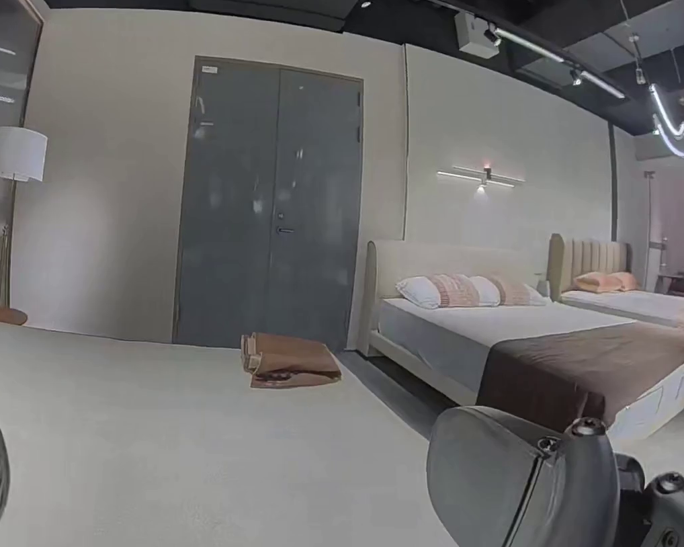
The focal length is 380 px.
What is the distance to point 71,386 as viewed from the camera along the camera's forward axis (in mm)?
763

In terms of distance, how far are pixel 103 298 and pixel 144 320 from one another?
0.366 meters

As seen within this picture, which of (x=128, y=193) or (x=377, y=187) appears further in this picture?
(x=377, y=187)

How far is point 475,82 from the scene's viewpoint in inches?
139.87

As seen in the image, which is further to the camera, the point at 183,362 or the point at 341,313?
the point at 341,313

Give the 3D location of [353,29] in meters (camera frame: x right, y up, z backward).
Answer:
(0.240, 2.196, -3.086)

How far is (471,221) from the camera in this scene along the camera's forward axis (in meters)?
3.637

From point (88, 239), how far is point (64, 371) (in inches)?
79.28

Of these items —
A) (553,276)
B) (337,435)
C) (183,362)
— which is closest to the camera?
(337,435)

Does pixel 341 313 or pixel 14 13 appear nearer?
pixel 14 13

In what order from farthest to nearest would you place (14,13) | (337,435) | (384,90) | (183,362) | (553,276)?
(553,276) > (384,90) > (14,13) > (183,362) > (337,435)

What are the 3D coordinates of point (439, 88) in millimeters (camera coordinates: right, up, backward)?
(1035, 1707, -3398)

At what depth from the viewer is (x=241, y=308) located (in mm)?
2950

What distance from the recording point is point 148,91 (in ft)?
8.054

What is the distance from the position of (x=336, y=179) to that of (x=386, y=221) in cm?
57.3

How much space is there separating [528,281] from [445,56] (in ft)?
7.669

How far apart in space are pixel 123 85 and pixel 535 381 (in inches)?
128.64

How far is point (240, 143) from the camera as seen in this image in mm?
2787

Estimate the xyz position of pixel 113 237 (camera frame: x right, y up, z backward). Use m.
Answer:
(-1.684, 0.246, -2.481)

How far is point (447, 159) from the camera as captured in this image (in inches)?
137.13

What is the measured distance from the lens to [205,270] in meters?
2.805

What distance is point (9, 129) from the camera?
1465 millimetres

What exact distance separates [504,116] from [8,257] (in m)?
4.831
